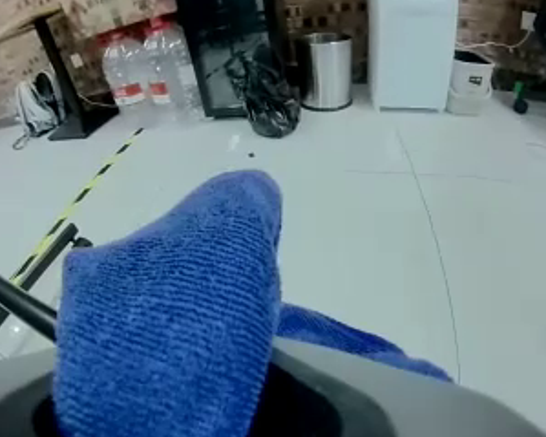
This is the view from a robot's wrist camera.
Q: How far away from the viewer does the surface at (x=269, y=94) sit in inches? Format: JSON
A: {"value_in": 37.2}
Q: depth from camera for the surface at (x=325, y=191)
Use inches. Format: JSON
A: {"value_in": 30.4}
Q: Which one is deeper in the image, the surface at (x=353, y=308) or the surface at (x=285, y=17)? Format: JSON
A: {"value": "surface at (x=285, y=17)"}
Q: camera to the surface at (x=386, y=101) distance pls
Use inches. Format: JSON
A: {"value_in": 42.0}
Q: Distance of the surface at (x=411, y=77) from the lens in inches? Format: JSON
A: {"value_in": 38.4}
Q: So how far is the surface at (x=325, y=191) from the surface at (x=353, y=308) in inches? Format: JSON
A: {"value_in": 13.5}
Q: How far is the surface at (x=386, y=101) located from the surface at (x=136, y=92) in inches? Format: JSON
A: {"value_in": 42.6}
Q: does the surface at (x=136, y=92) sit further than 70 inches away from the lens
Format: JSON
A: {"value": false}
